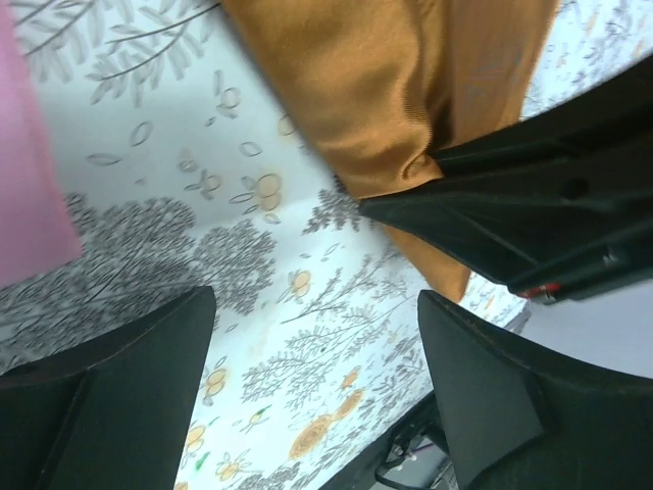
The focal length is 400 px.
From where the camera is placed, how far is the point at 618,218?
0.453 feet

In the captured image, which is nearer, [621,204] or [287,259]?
[621,204]

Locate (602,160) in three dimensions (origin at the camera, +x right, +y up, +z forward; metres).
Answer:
(0.095, 0.029, 0.132)

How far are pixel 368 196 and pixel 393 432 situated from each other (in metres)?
0.382

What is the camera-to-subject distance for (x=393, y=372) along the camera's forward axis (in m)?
0.361

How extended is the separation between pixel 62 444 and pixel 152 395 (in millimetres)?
33

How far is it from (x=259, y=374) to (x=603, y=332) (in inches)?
24.66

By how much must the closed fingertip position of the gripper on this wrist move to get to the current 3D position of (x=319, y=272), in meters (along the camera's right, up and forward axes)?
(0.002, 0.006, 0.057)

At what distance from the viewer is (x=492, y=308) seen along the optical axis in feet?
1.657

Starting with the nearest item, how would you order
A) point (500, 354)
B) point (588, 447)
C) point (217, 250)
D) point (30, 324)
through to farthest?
point (588, 447) → point (500, 354) → point (30, 324) → point (217, 250)

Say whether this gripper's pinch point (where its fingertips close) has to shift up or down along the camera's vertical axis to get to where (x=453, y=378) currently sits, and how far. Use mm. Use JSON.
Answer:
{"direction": "down", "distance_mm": 18}

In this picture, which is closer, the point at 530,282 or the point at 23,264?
the point at 23,264

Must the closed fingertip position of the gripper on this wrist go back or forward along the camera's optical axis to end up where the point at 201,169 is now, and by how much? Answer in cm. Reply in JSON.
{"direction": "back", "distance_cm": 1.8}

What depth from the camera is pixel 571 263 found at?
0.159 m

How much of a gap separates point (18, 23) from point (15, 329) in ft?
0.265

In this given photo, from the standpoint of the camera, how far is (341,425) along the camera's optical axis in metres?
0.333

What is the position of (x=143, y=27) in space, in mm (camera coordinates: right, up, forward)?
(-44, 56, 100)

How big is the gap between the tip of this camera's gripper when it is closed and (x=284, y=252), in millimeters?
37

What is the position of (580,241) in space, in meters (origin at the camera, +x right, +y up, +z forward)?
(0.100, 0.003, 0.151)

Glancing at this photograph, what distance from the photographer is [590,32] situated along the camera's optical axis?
0.979 ft

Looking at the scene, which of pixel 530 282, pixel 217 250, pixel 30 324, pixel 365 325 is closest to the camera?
pixel 30 324

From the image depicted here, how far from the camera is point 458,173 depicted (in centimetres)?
16.4

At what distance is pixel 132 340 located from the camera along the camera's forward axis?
0.092 meters

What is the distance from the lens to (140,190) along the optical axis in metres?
0.120

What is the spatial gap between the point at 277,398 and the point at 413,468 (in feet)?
1.494

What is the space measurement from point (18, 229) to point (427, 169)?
134 millimetres

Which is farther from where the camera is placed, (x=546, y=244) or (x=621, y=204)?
(x=546, y=244)
